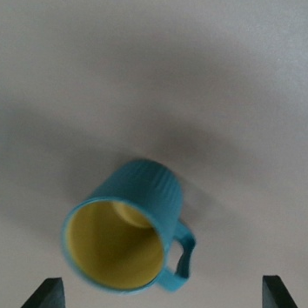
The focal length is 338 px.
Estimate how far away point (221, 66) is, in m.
0.289
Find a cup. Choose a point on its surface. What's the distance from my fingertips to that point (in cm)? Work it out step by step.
Where the fingertips would meet: pixel (163, 282), depth ≈ 16.4 cm
Cup: pixel (127, 228), depth ≈ 33.6 cm
Ahead = object depth - fingertip depth = 33.6 - 16.4 = 17.2 cm
Right of the fingertips ≈ -4.7 cm
Down from the fingertips ≈ 0.9 cm
Straight-line distance = √(ahead² + right² + down²) = √(17.2² + (-4.7)² + 0.9²) = 17.9 cm
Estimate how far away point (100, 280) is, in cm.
26.6
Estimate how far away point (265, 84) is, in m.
0.289
